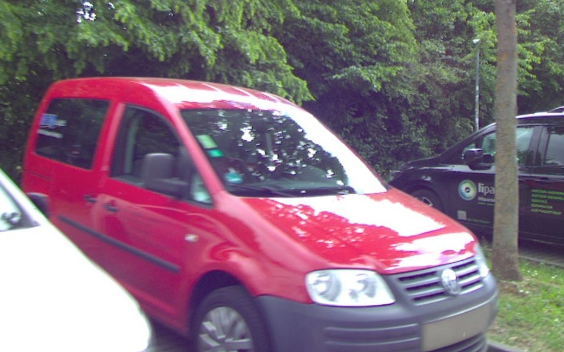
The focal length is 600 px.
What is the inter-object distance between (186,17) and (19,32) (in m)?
2.64

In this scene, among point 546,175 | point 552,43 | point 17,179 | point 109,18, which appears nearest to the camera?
point 17,179

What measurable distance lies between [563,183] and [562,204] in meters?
0.25

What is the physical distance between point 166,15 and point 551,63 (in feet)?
46.7

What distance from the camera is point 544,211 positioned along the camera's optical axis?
741 cm

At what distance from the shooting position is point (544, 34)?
19.4 metres

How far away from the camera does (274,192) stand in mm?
3401

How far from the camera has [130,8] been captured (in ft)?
30.2

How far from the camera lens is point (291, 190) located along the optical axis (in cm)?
359

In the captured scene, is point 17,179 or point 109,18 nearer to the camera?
point 17,179

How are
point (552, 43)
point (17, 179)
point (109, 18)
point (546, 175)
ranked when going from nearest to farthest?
point (17, 179) → point (546, 175) → point (109, 18) → point (552, 43)

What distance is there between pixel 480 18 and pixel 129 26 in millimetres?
11591

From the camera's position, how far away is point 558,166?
7.27m

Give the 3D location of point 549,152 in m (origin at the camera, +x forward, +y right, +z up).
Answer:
(7.44, 3.24, 0.28)

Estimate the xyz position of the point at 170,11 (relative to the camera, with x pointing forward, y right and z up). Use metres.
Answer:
(9.95, -1.89, 2.68)

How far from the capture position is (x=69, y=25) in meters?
9.37

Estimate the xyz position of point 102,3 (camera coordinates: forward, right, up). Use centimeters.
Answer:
(936, -288, 265)

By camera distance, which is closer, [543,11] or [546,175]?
[546,175]

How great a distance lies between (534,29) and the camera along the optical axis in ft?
65.6

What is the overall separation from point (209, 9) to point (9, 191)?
8.32m

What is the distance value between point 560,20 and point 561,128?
47.1 ft

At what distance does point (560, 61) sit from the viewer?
63.8ft

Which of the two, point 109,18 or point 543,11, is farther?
point 543,11
